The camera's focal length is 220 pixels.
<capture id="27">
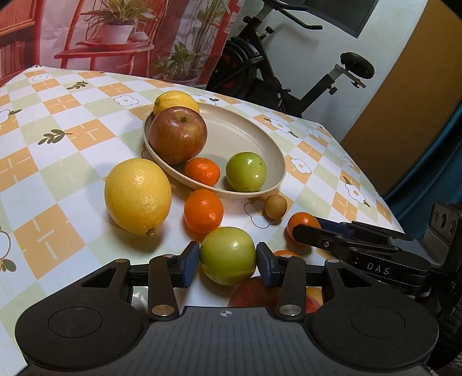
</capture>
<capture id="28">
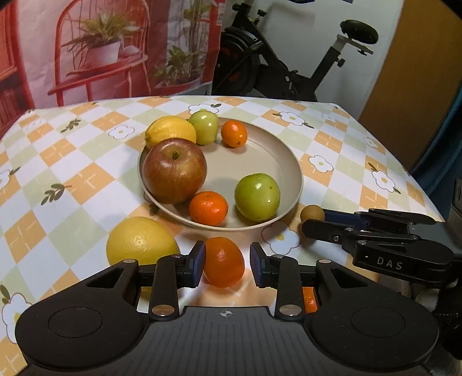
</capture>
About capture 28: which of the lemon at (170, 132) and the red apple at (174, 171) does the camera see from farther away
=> Looks like the lemon.
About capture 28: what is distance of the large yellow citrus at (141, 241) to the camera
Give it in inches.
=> Around 5.6 in.
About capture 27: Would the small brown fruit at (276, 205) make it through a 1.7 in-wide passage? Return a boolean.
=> true
